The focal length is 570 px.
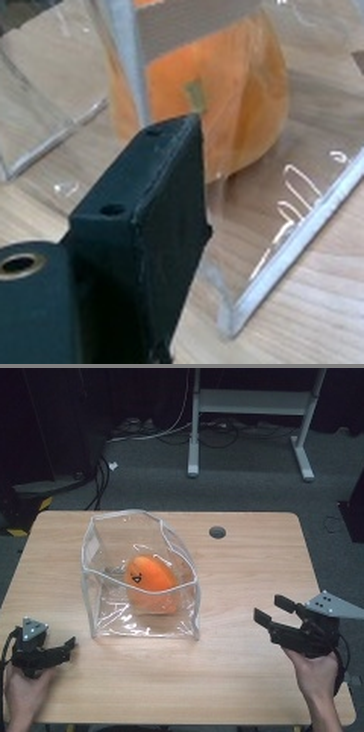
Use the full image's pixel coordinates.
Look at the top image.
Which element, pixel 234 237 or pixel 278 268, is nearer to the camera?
pixel 278 268

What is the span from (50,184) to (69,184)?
1.6cm

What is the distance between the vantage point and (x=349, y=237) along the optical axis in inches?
12.43

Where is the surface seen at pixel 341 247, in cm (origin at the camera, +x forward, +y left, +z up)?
(31.3, -9.0, -3.7)

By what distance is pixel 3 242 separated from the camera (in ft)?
1.368

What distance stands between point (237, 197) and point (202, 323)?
89 millimetres

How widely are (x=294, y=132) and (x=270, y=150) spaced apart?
0.88 inches

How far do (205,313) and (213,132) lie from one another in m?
0.097

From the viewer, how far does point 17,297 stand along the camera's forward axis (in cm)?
6.7

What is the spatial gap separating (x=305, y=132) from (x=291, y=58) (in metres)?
0.094

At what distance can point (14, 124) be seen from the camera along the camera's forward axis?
51.0cm

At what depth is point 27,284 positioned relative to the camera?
6.9cm

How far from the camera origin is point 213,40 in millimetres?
299

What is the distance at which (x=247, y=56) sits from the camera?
304 millimetres

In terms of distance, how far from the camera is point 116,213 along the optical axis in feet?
0.254

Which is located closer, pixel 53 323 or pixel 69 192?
pixel 53 323

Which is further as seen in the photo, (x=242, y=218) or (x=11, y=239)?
(x=11, y=239)

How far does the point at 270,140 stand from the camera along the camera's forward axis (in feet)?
1.156

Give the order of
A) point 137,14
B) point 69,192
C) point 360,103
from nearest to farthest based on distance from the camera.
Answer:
point 137,14 → point 360,103 → point 69,192

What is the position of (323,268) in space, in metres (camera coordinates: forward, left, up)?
(0.307, -0.077, -0.048)

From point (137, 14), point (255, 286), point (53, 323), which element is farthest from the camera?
point (255, 286)

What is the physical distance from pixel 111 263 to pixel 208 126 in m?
0.238

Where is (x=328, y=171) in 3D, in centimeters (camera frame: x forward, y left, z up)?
(35.5, -9.4, 0.6)
